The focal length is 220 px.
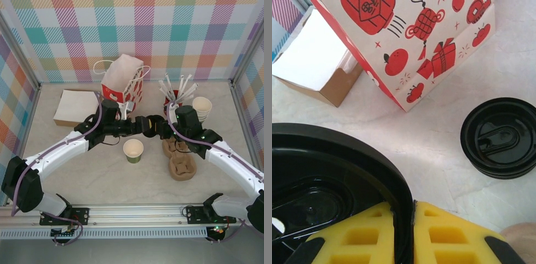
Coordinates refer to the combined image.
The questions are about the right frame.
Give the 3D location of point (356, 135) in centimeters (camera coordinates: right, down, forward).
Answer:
(-8.7, 0.7, 39.5)

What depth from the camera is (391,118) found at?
38.2 centimetres

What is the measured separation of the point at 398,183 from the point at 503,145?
208mm

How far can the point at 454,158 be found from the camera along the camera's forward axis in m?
0.312

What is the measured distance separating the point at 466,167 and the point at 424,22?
19.7cm

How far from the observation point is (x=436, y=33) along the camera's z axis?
29.4 cm

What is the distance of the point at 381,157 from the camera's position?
79 mm

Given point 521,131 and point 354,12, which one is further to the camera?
point 521,131

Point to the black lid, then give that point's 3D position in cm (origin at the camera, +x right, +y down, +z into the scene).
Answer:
(310, 192), at (-4.3, 2.8, 9.8)

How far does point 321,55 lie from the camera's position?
1.456 feet

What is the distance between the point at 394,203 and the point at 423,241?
21 millimetres

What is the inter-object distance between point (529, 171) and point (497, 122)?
0.066 meters

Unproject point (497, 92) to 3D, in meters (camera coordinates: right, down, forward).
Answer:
(0.142, -0.061, 0.330)

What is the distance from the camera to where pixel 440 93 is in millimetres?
367

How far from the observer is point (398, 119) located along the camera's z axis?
14.81 inches

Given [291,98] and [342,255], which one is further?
[291,98]

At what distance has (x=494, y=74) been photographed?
1.127ft

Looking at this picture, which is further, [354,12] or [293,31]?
[293,31]
